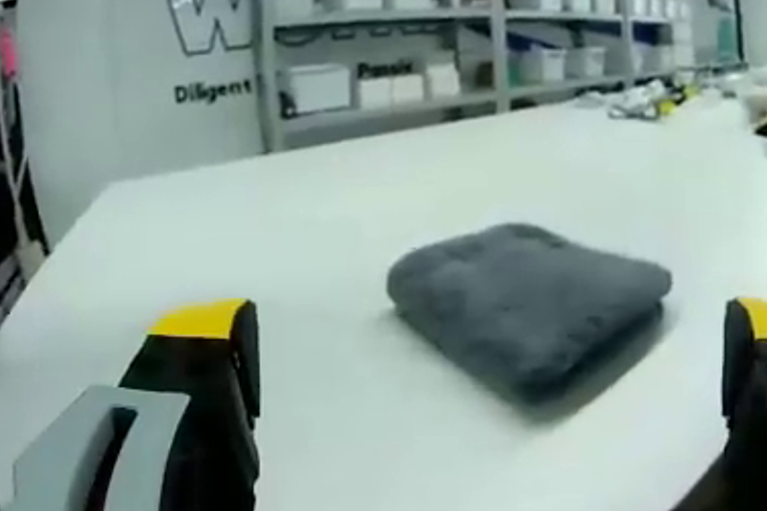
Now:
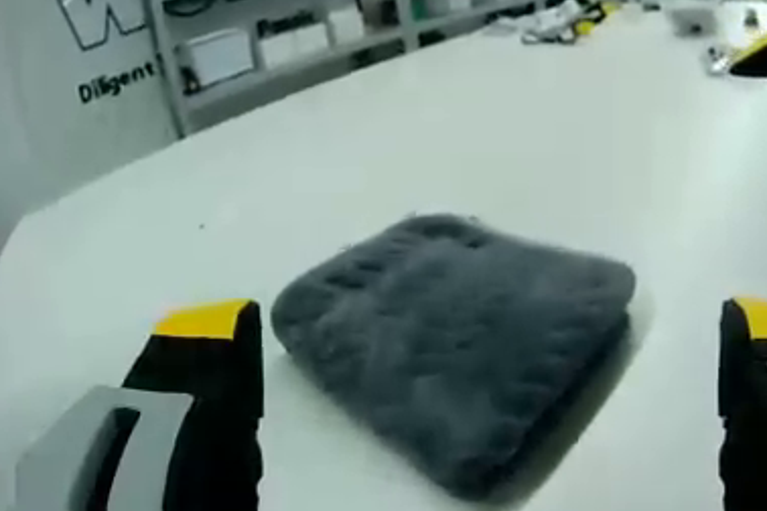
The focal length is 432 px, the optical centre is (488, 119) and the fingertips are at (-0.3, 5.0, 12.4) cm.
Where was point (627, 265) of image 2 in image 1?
[666, 270]
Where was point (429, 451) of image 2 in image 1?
[506, 361]
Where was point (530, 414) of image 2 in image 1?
[584, 344]
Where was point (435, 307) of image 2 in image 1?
[520, 277]
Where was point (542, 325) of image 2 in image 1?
[598, 295]
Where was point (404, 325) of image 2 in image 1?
[497, 284]
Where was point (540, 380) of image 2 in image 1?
[593, 325]
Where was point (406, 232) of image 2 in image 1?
[504, 231]
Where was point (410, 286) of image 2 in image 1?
[504, 263]
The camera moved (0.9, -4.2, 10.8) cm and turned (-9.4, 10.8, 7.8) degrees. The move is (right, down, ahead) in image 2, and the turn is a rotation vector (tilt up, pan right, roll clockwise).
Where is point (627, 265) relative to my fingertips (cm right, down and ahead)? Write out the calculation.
Same point in image 1: (666, 270)
Lens distortion: noticeable, but triangulation still works here
With the camera's turn undone = (666, 270) rotated by (9.4, -10.8, -7.8) degrees = (584, 170)
Shift in y = 170 - 265 = -95 px
Pixels from centre = 170 - 119 = 51 px
Depth = (focal length · move down - pixels from centre · move ahead) / shift = (432 · (-4.2) - 51 · 10.8) / (-95) = (-1814.4 - 550.8) / (-95) = -2365.2 / (-95) = 24.9 cm
Right of the camera ≈ 8.6 cm
Down from the camera ≈ 9.1 cm
Offset = (right, down, depth) - fingertips = (8.6, 9.1, 24.9) - (-0.3, 5.0, 12.4) = (8.9, 4.1, 12.5) cm
Between the fingers? no
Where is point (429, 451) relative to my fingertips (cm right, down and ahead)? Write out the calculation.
Same point in image 1: (506, 361)
Lens distortion: too large to triangulate
Depth by eye ≈ 15.4 cm
Right of the camera ≈ -2.7 cm
Down from the camera ≈ 15.3 cm
Offset = (right, down, depth) - fingertips = (-2.7, 15.3, 15.4) - (-0.3, 5.0, 12.4) = (-2.4, 10.3, 3.0) cm
Between the fingers? no
